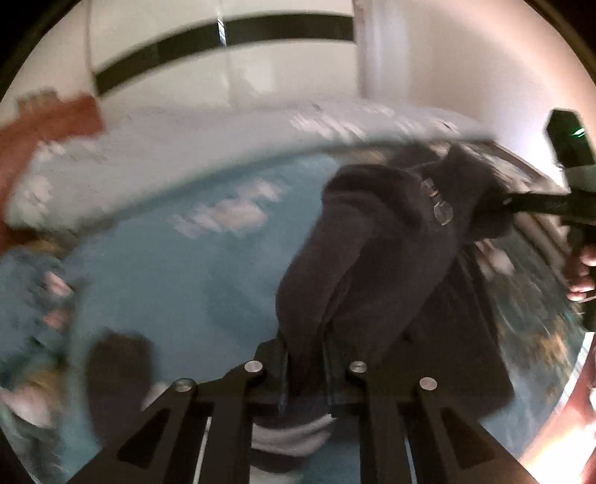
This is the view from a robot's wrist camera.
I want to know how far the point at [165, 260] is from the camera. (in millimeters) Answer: 314 mm
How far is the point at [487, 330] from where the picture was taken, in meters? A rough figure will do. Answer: 0.16 m
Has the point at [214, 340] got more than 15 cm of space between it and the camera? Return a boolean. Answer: true
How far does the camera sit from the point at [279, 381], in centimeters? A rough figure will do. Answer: 7 cm
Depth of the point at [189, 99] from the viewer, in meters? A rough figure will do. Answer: 1.21 m
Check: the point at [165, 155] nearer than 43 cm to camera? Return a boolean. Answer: false
